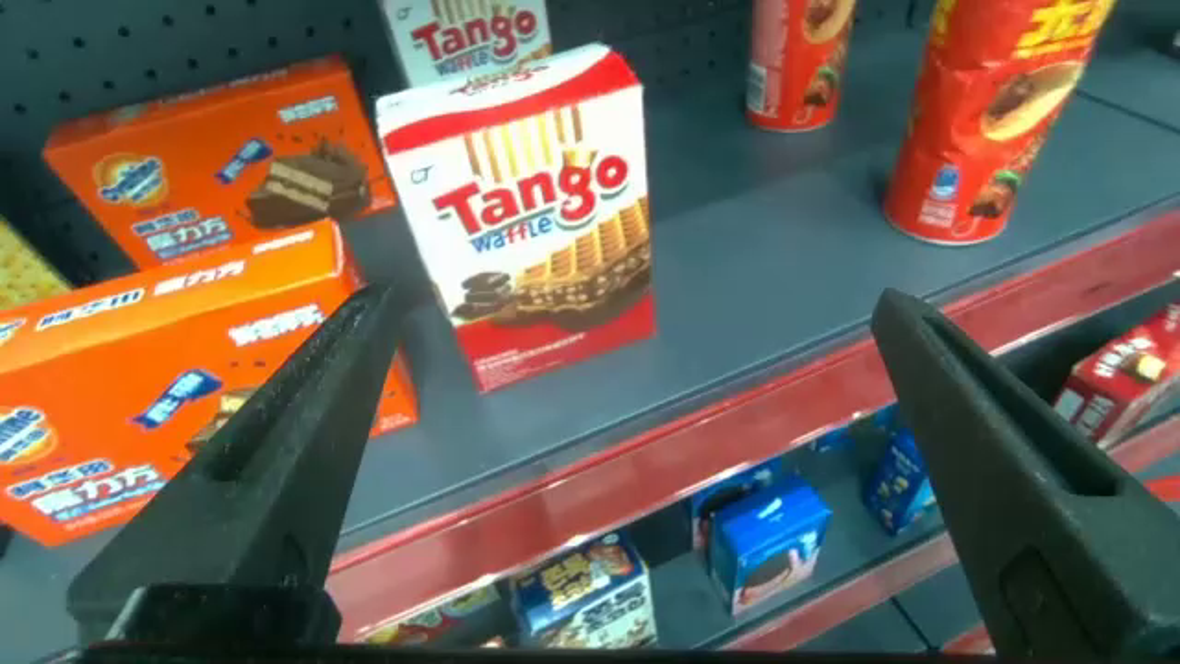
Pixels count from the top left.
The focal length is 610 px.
Before the grasp: does the red-and-white wafer box at <535, 213> fit within a 6.5 inches grip aperture?
A. No
B. Yes
Answer: B
At what distance from the camera does the red-and-white wafer box at <535, 213> appear?
A. 4.3 inches
B. 9.7 inches
C. 6.4 inches
D. 2.8 inches
Answer: B
